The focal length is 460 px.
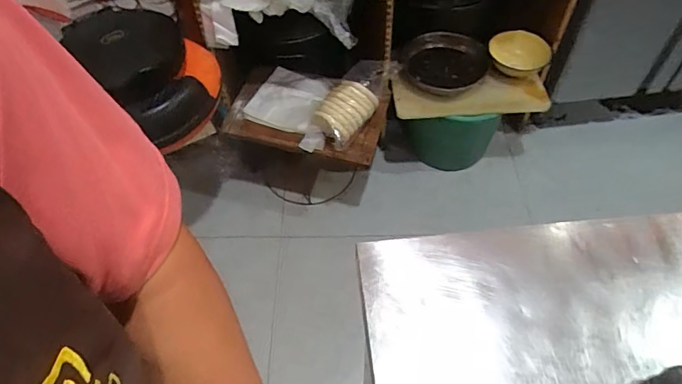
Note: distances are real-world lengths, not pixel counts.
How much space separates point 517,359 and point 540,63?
943 millimetres

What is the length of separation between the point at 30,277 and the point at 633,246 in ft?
1.893

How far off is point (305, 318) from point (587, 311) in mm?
886

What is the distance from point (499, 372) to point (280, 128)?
3.098ft

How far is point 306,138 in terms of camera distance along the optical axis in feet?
4.135

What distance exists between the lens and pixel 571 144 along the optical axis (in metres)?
1.524

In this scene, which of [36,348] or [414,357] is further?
[414,357]

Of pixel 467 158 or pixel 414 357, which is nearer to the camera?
pixel 414 357

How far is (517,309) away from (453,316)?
0.071 metres

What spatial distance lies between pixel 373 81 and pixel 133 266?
1.126 metres

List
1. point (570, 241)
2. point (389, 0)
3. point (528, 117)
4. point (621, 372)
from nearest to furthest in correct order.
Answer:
point (621, 372) → point (570, 241) → point (389, 0) → point (528, 117)

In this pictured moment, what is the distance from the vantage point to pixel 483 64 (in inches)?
49.31

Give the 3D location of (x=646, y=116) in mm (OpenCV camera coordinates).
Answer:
(941, -233, 1424)

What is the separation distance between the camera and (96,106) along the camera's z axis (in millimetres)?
266

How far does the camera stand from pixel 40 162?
20.1cm

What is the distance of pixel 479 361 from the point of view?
1.594 feet

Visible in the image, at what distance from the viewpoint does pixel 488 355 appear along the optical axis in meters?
0.488

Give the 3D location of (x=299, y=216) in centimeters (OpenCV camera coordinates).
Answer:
(-13.1, 7.5, 148.0)

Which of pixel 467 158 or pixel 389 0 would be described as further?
pixel 467 158

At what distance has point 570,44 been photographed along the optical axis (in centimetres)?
122.4

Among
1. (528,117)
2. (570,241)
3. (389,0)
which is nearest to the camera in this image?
(570,241)

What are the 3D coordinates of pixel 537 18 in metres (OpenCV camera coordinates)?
(0.495, -0.437, 1.149)

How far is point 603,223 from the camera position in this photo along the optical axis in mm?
558
